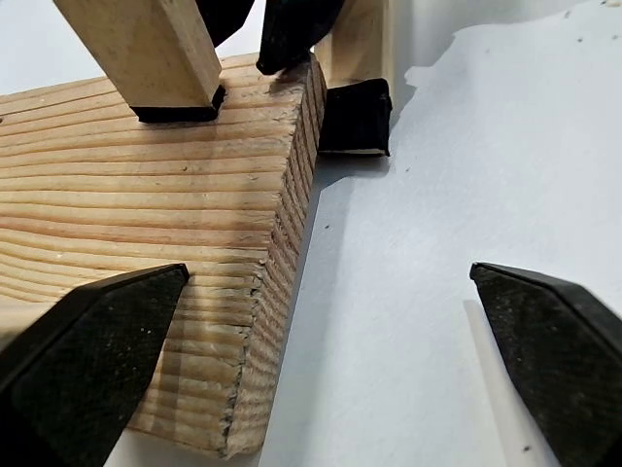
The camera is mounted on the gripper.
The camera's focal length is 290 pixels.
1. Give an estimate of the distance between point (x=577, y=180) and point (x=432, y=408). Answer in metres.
About 0.104m.
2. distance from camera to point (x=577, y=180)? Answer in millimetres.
About 115mm.
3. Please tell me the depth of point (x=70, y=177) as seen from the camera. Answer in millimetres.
About 131mm.
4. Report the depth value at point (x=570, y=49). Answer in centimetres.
About 14.3cm.
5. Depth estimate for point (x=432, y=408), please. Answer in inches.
About 3.7in.
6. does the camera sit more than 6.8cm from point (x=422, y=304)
Yes.
